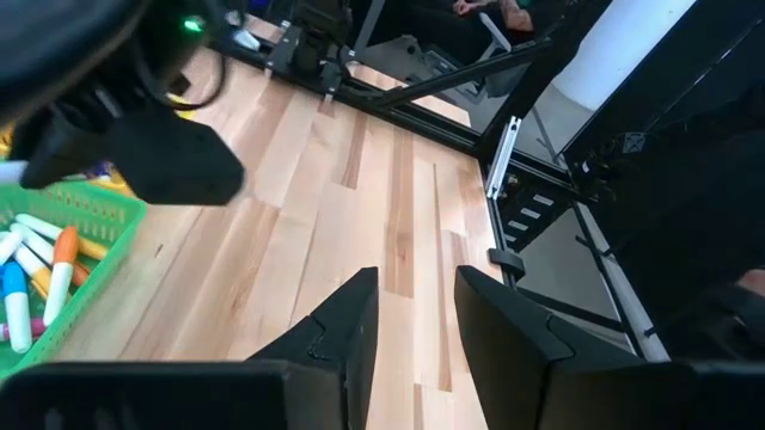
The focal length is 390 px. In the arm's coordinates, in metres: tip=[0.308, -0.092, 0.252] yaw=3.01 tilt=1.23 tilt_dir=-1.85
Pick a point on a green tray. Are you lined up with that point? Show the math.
Green tray: pixel (73, 203)
Spot straight below the gripper: below the picture
Gap right in the picture ≈ -0.213 m
Gap up in the picture ≈ 0.184 m
Picture right, in the arm's axes = (cos(yaw), sin(yaw)) = (cos(3.01), sin(3.01)) = (-0.991, 0.131)
Picture up, in the arm's axes = (-sin(yaw), cos(yaw)) = (-0.131, -0.991)
Move = gap right * picture right + gap up * picture up = -0.213 * (-0.991, 0.131) + 0.184 * (-0.131, -0.991) = (0.187, -0.210) m
Target = tip + move = (0.308, -0.092) + (0.187, -0.210) = (0.495, -0.302) m
Length of the move = sqrt(0.187^2 + (-0.210)^2) = 0.281 m
Lined up (within 0.02 m)? 0.281 >= 0.02, so no
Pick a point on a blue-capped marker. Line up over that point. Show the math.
Blue-capped marker: pixel (19, 305)
Spot straight below the gripper: below the picture
Gap right in the picture ≈ -0.201 m
Gap up in the picture ≈ 0.095 m
Picture right, in the arm's axes = (cos(yaw), sin(yaw)) = (cos(3.01), sin(3.01)) = (-0.991, 0.131)
Picture up, in the arm's axes = (-sin(yaw), cos(yaw)) = (-0.131, -0.991)
Move = gap right * picture right + gap up * picture up = -0.201 * (-0.991, 0.131) + 0.095 * (-0.131, -0.991) = (0.187, -0.120) m
Target = tip + move = (0.308, -0.092) + (0.187, -0.120) = (0.495, -0.212) m
Length of the move = sqrt(0.187^2 + (-0.120)^2) = 0.222 m
Lined up already (within 0.02 m)? 0.222 >= 0.02, so no
